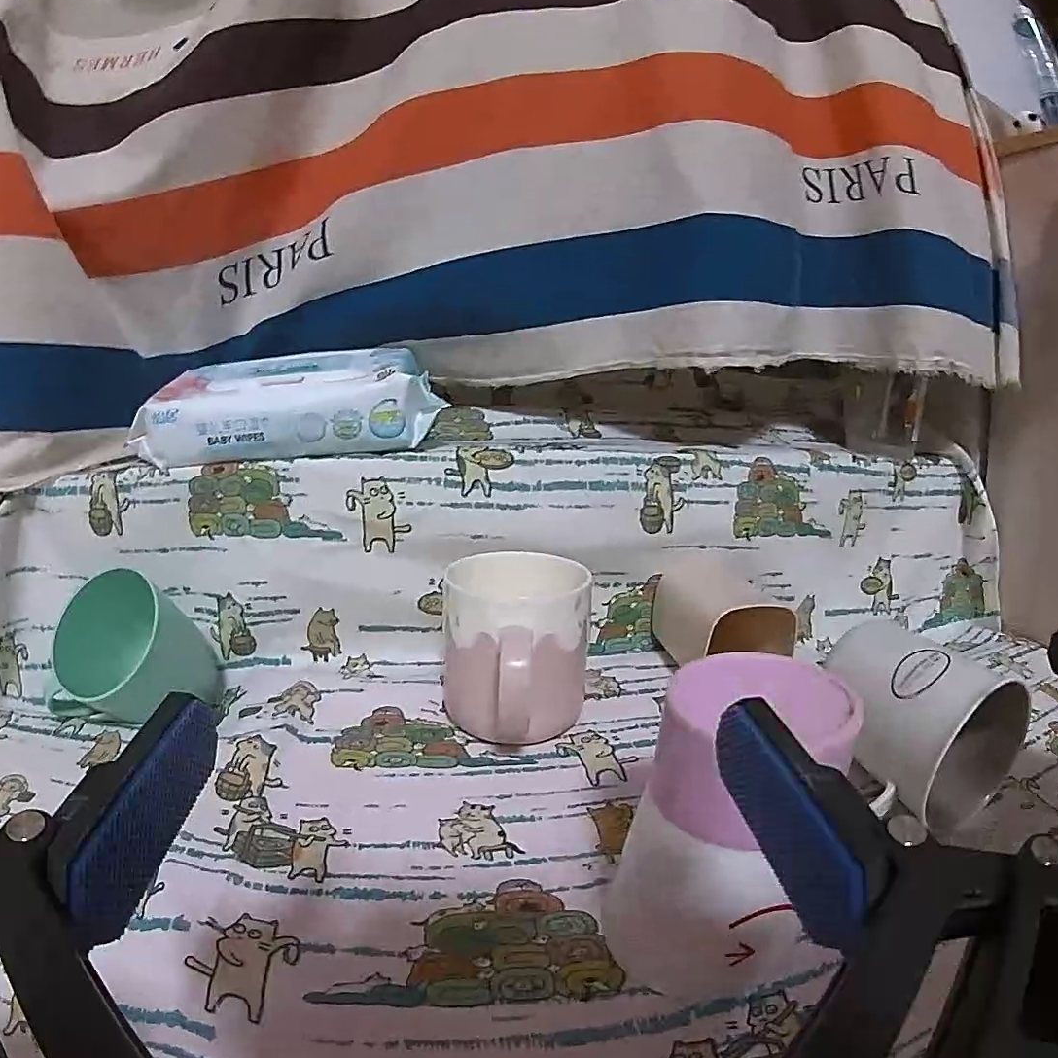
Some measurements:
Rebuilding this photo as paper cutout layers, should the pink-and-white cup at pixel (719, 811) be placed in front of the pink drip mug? yes
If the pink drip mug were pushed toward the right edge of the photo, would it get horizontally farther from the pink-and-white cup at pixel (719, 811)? no
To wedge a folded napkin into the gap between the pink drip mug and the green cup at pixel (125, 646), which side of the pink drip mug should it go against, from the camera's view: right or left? left
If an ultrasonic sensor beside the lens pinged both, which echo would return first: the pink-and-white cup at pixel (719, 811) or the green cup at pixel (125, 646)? the pink-and-white cup
